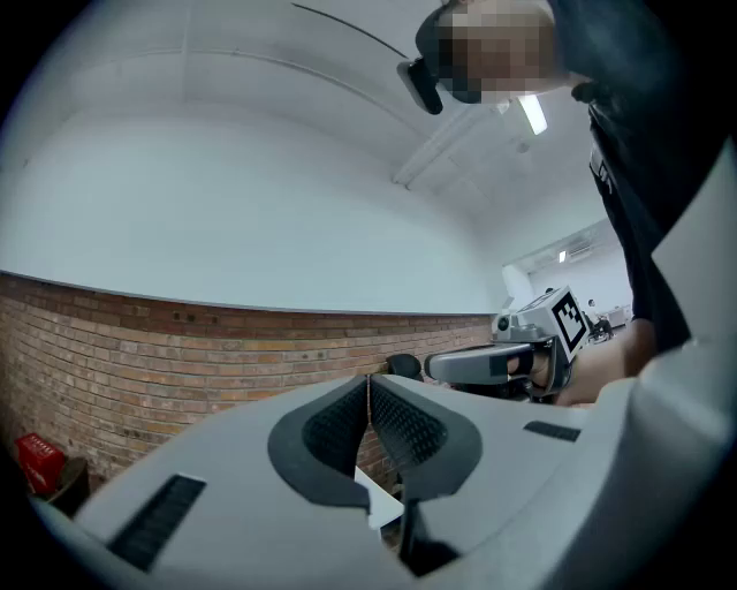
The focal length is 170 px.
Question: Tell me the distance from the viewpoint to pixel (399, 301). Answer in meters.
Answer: 1.14

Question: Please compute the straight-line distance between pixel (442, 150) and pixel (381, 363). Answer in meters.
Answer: 1.93

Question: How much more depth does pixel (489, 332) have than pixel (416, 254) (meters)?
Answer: 0.76

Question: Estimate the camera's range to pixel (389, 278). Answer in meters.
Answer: 1.15

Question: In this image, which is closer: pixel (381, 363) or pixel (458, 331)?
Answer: pixel (381, 363)

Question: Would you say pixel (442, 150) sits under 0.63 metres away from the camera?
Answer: no

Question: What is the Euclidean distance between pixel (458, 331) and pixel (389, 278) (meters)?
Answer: 1.10

